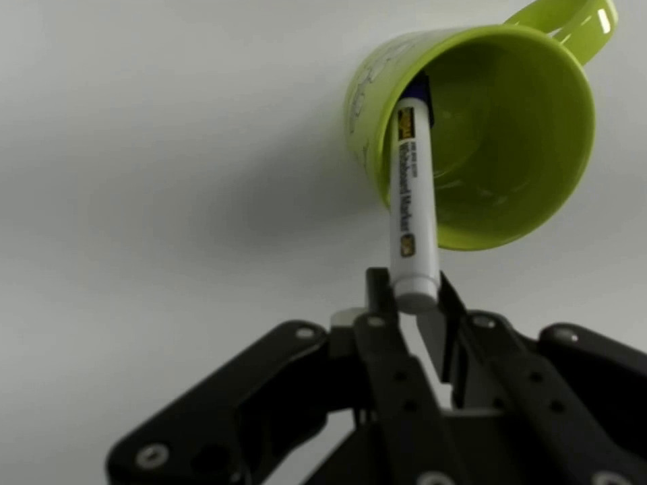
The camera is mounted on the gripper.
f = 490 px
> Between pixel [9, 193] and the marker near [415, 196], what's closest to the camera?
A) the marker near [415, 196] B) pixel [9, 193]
A
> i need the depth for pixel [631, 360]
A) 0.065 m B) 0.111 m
B
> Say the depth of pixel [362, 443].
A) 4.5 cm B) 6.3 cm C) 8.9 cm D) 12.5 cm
C
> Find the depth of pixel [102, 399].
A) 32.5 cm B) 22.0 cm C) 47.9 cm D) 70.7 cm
A
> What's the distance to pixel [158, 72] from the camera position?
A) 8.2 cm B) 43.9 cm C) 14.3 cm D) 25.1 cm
D
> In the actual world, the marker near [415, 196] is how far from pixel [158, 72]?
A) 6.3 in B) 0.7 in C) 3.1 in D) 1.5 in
A
